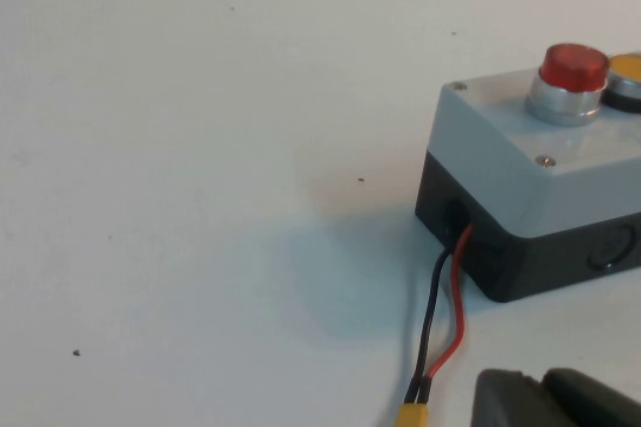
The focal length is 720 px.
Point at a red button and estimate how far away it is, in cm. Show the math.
Pixel: (576, 68)
Opposite edges: (545, 57), (605, 77)
Size in the image = sqrt((605 - 545)**2 + (77 - 57)**2) = 63 px
Real size ~ 2.3 cm
Depth = focal length * real size / size in the image = 720 * 2.3 / 63 = 26.3 cm
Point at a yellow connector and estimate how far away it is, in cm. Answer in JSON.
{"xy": [410, 425], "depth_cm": 25.5}
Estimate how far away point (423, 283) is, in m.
0.316
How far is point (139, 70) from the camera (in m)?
0.459
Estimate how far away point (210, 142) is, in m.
0.396
